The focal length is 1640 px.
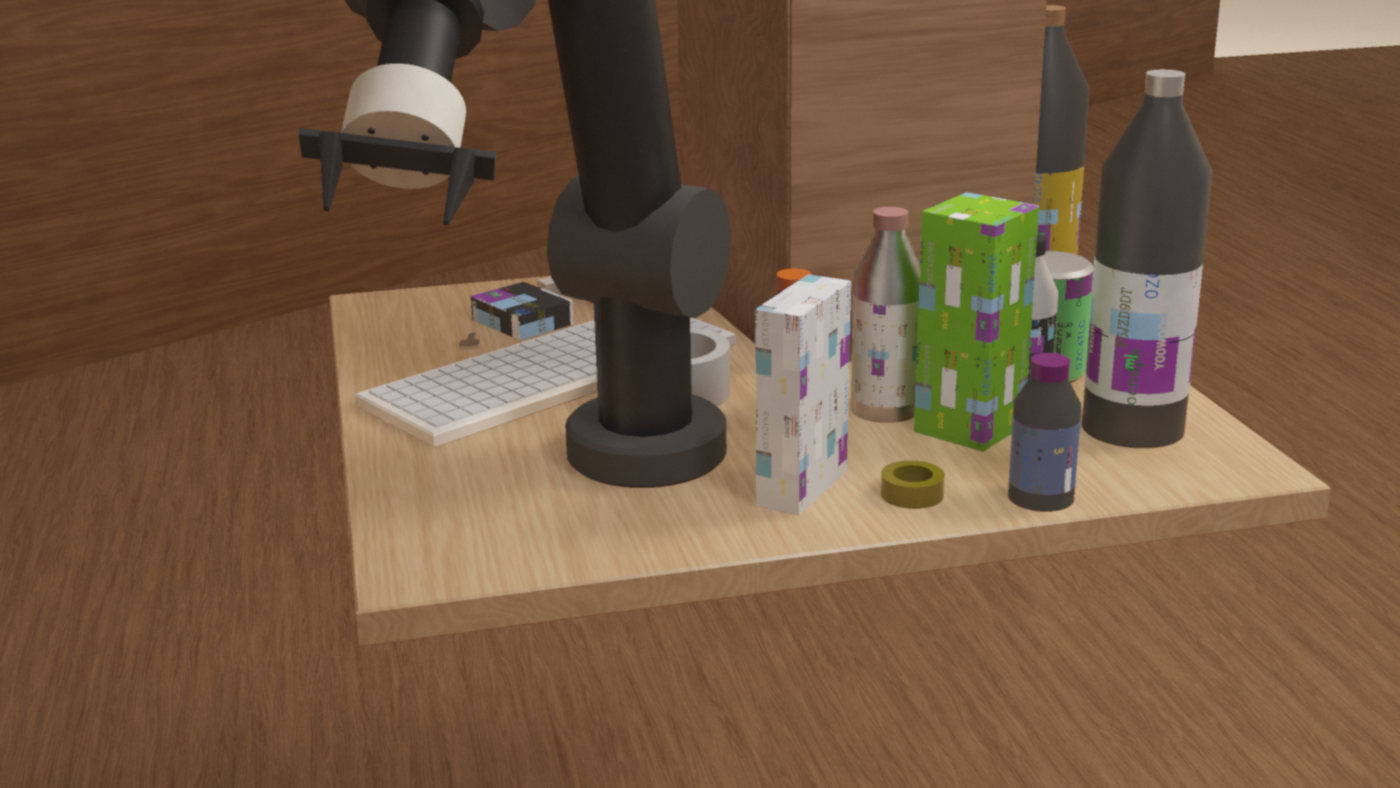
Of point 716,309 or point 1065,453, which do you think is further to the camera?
point 716,309

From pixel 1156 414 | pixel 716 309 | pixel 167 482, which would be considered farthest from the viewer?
pixel 167 482

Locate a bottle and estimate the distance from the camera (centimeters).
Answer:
[885,323], 141.7 centimeters

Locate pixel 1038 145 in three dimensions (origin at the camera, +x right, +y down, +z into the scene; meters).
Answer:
(0.336, -0.247, 1.624)

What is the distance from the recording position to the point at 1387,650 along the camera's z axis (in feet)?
8.02

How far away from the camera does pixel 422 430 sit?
1424mm

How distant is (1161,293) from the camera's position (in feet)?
4.40

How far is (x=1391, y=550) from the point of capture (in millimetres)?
2732

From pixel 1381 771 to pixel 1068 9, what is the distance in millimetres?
3901

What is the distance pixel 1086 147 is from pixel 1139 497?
4.17 m

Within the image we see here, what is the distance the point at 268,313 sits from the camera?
388.9cm

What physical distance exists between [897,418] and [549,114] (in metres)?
2.97

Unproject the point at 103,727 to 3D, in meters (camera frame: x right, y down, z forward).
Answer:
(-0.843, 0.471, 2.312)

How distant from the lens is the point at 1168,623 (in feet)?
8.29

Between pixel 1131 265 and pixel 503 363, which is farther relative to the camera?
pixel 503 363

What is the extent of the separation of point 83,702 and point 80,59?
63.50 inches

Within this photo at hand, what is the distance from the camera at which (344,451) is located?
4.644 feet

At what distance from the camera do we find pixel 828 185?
4.970ft
